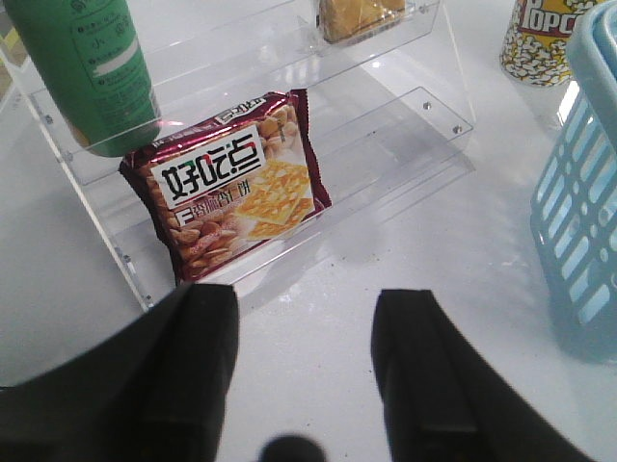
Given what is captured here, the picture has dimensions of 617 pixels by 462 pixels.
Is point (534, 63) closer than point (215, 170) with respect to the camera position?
No

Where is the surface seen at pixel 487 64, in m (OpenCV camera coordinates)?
(0.219, -0.179, 0.585)

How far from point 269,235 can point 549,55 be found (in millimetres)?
372

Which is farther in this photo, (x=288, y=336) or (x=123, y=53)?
(x=288, y=336)

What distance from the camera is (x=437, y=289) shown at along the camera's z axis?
0.402 metres

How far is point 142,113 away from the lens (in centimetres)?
33.7

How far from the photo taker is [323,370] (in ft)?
1.181

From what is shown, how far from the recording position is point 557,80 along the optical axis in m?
0.548

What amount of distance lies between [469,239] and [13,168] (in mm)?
451

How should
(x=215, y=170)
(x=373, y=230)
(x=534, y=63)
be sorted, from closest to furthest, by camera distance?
1. (x=215, y=170)
2. (x=373, y=230)
3. (x=534, y=63)

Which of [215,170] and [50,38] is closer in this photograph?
[50,38]

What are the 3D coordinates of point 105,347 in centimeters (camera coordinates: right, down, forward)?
(-3.6, 2.4, 8.4)

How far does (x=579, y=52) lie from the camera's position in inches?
11.91

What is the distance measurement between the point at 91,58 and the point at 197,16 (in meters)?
0.392

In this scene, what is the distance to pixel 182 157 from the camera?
12.74 inches

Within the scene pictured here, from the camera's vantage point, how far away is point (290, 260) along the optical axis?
0.416 metres

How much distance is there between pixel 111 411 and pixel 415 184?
0.429 m

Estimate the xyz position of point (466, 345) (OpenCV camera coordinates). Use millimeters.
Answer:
(30, 26, 92)

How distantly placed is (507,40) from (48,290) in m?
0.546

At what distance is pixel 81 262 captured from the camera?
41.7 centimetres

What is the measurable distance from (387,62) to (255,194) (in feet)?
1.017

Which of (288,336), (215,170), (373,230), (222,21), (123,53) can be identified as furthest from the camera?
(222,21)

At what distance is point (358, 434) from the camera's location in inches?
13.15
